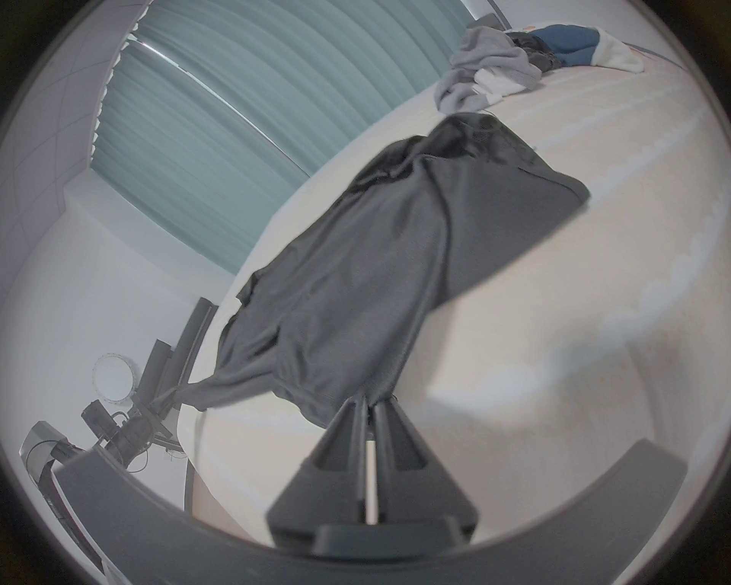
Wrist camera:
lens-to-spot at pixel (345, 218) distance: 25.5 cm
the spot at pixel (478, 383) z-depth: 7.7 cm
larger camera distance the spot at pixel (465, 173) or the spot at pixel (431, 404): the spot at pixel (465, 173)
